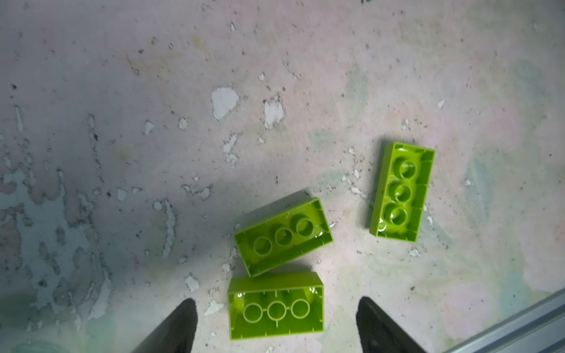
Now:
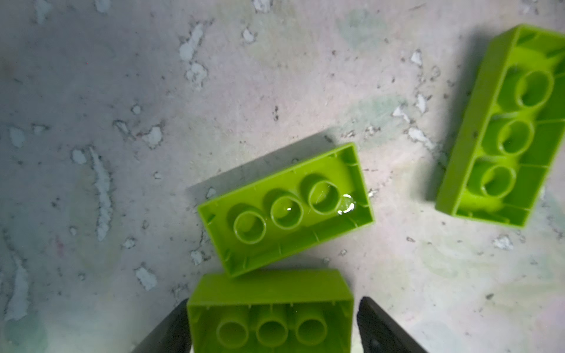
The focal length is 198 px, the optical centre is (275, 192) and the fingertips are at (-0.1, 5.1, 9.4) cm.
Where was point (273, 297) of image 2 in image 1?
[277, 287]
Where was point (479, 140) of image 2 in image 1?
[384, 195]
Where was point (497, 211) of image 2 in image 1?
[403, 233]
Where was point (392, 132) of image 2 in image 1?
[342, 189]
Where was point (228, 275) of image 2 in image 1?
[250, 276]
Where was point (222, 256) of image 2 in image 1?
[246, 264]
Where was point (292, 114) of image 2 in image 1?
[285, 180]
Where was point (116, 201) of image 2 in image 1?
[178, 232]
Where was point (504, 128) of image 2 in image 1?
[398, 188]
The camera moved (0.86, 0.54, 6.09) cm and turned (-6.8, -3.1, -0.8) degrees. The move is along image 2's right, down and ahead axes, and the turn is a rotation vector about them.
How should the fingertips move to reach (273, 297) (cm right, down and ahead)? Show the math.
Same point in image 1: (277, 287)
Lens distortion: small, but non-square pixels can throw off triangulation
Depth by eye ≈ 7.9 cm
Right of the camera ≈ -0.1 cm
Down from the camera ≈ 3.9 cm
Offset = (right, down, depth) − fingertips = (-0.1, 3.9, 7.9) − (-0.1, 5.1, 9.4) = (0.0, -1.2, -1.5) cm
If I closed now, would that point be between the fingertips? maybe
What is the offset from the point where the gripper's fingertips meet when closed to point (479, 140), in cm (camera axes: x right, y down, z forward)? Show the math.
Same point in image 1: (384, 195)
Lens distortion: small
With the camera's turn undone = (384, 195) rotated by (6.8, 3.1, 0.8) degrees = (399, 173)
Disparity in x = 399 − 479 = -80 px
Pixels from centre = 399 − 275 = 124 px
Depth = (focal length × move right − pixels from centre × move ahead) ÷ disparity = (198 × 0.86 − 124 × 6.09) ÷ (-80) = (170.28 − 755.16) ÷ (-80) = -584.88 ÷ (-80) = 7.3 cm
Right of the camera = (x − centre x) × depth ÷ focal length = (479 − 275) × 7.3 ÷ 198 = 7.5 cm
Down from the camera = (y − centre y) × depth ÷ focal length = (140 − 192) × 7.3 ÷ 198 = -1.9 cm
Offset = (right, down, depth) − fingertips = (7.5, -1.9, 7.3) − (-0.1, 5.1, 9.4) = (7.6, -7.0, -2.1) cm
If I closed now, would that point be between the fingertips? no
